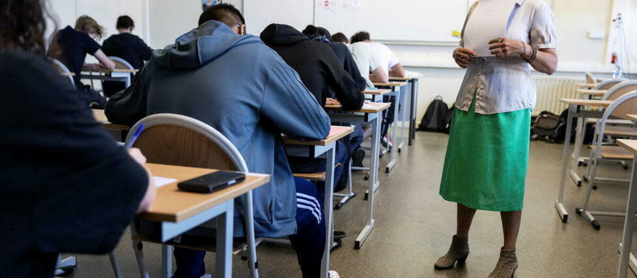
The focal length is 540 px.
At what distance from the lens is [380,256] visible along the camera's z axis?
2.49m

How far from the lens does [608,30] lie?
6609 mm

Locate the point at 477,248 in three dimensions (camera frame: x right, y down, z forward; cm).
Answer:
(78, 54, 264)

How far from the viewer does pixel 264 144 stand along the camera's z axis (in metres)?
1.56

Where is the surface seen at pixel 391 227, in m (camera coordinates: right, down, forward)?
(0.40, 0.48, 2.94)

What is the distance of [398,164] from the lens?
4.74 metres

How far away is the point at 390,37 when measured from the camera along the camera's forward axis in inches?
285

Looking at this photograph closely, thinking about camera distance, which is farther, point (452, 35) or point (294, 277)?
point (452, 35)

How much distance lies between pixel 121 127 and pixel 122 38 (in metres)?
4.66

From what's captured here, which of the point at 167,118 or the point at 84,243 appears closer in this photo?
the point at 84,243

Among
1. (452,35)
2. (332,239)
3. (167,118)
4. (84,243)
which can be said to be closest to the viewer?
(84,243)

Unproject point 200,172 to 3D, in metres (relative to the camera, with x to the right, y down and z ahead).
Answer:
(-0.25, 0.07, 1.12)

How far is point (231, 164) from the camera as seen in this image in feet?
4.21

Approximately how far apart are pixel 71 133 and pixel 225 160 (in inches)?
22.4

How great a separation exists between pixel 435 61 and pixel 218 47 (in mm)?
5990

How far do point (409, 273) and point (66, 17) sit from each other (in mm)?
5929

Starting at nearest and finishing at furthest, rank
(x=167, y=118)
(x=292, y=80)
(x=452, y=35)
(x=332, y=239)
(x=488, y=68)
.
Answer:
(x=167, y=118)
(x=292, y=80)
(x=488, y=68)
(x=332, y=239)
(x=452, y=35)

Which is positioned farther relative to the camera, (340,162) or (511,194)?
(340,162)

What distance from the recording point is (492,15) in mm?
2016

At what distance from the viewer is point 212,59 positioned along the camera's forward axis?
1483mm

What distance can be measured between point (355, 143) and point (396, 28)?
13.5 ft

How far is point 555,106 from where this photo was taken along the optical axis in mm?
6898

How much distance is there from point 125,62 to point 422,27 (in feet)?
12.3
